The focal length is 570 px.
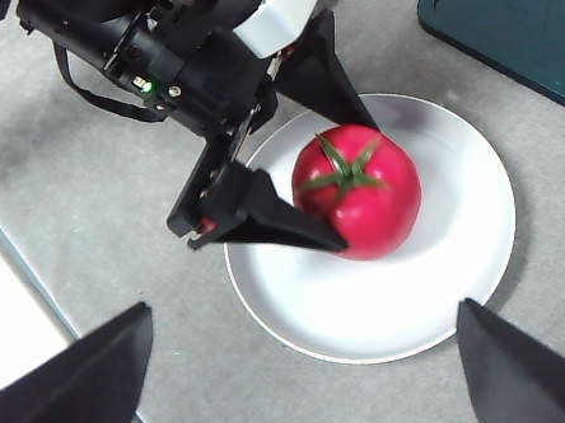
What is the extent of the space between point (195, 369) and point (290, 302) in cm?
7.4

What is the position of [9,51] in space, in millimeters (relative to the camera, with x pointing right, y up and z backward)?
(-268, 158, -571)

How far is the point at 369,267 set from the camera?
0.36 m

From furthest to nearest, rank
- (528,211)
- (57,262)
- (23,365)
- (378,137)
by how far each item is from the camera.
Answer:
(57,262) → (23,365) → (528,211) → (378,137)

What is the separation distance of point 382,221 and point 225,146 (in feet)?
0.31

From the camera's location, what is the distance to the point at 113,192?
455mm

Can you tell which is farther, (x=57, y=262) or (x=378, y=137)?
(x=57, y=262)

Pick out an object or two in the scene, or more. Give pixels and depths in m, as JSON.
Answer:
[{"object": "tomato", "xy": [358, 189], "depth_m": 0.305}, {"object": "plate", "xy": [447, 261], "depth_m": 0.348}]

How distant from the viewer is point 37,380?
0.09 metres

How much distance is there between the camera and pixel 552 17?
0.40m

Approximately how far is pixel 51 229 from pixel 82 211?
1.08 inches

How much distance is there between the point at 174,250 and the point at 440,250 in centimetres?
18.5

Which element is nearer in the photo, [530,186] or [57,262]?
[530,186]

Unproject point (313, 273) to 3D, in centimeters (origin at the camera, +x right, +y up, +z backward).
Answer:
(2.0, -4.0, -37.1)

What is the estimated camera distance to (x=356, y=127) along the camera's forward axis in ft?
1.07

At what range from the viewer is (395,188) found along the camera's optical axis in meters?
0.31

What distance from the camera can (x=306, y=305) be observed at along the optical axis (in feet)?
1.19

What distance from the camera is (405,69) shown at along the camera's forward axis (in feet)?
1.38
